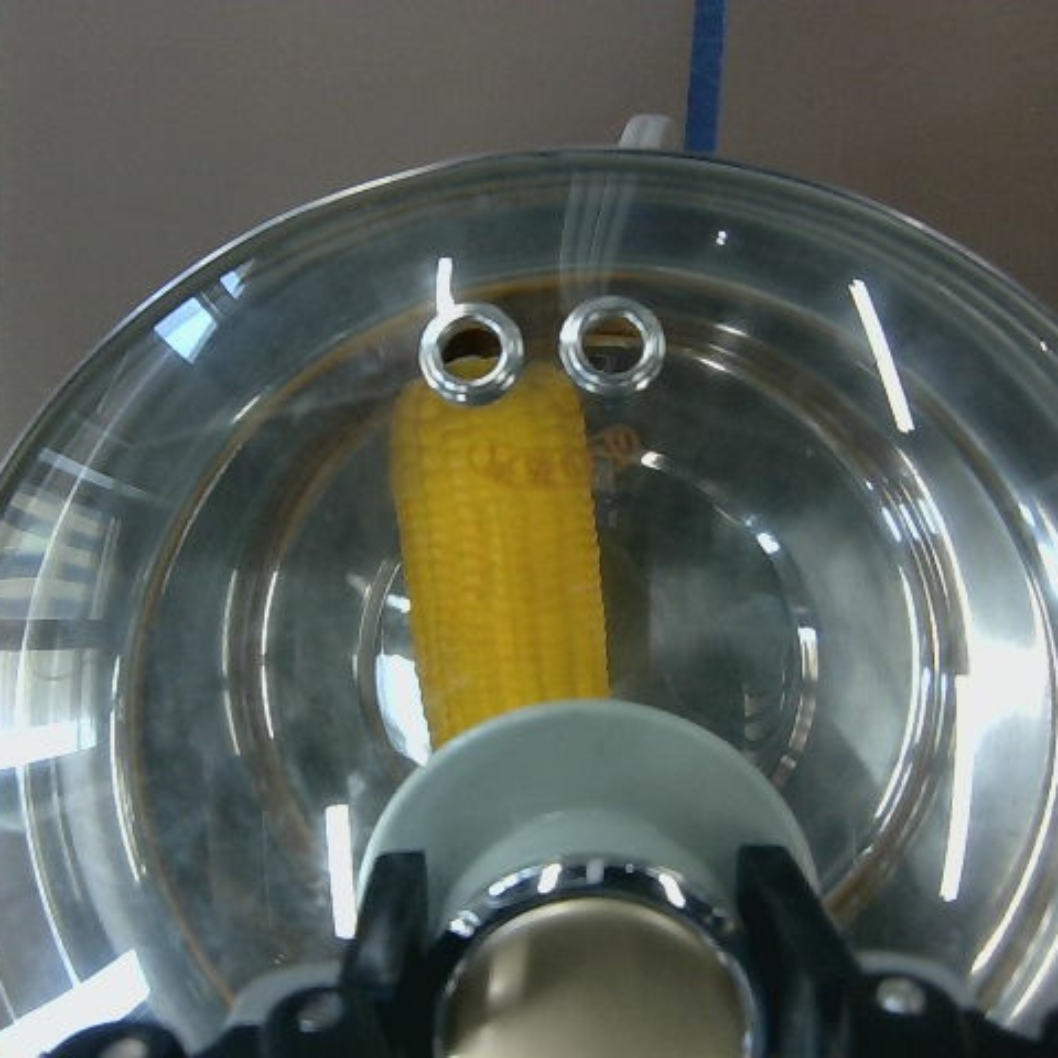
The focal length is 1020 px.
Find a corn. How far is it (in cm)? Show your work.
Location: (490, 483)
Endpoints: (405, 565), (595, 538)
Size in pixels = √((595 − 405)² + (565 − 538)²) = 192 px
True size ≈ 4.8 cm
Distance = focal length × true size ÷ size in pixels = 1020 × 4.8 ÷ 192 = 25.5 cm
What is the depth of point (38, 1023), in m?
0.199
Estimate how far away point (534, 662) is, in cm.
24.7
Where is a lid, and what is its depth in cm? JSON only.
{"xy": [898, 541], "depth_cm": 25.0}
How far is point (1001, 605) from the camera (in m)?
0.228
